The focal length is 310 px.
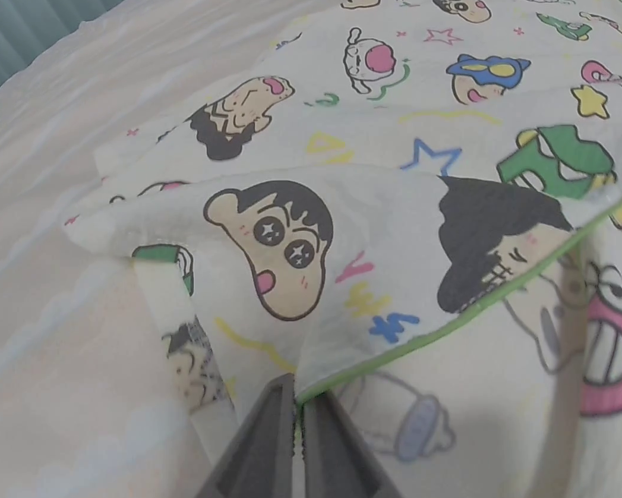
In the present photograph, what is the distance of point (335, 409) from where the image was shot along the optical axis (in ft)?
0.25

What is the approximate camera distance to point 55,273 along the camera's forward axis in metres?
0.14

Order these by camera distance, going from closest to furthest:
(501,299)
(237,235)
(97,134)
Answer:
(501,299) < (237,235) < (97,134)

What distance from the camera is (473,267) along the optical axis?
84mm

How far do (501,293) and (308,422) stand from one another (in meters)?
0.06

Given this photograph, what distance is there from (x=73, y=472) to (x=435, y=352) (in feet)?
0.46

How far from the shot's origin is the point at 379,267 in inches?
3.60

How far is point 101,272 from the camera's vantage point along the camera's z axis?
13.0cm

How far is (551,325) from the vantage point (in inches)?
3.05

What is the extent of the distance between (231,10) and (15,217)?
308 mm

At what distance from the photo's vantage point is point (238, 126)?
149 mm

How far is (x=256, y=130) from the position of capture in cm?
14.5

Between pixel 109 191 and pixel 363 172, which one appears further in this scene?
pixel 109 191

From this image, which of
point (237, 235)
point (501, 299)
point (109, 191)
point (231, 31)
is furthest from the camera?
point (231, 31)

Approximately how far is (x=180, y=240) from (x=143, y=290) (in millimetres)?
30

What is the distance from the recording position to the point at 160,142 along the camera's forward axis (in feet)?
0.48

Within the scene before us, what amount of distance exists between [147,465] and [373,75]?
205 mm

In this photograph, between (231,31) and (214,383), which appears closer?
(214,383)

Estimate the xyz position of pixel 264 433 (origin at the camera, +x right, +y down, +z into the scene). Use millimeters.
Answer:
(-11, 44, 68)

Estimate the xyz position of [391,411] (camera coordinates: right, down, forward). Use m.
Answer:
(0.022, 0.045, 0.079)

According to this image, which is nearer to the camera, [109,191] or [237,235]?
[237,235]

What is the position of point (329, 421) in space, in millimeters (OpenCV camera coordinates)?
(5, 43, 72)

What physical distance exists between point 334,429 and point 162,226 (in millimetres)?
91
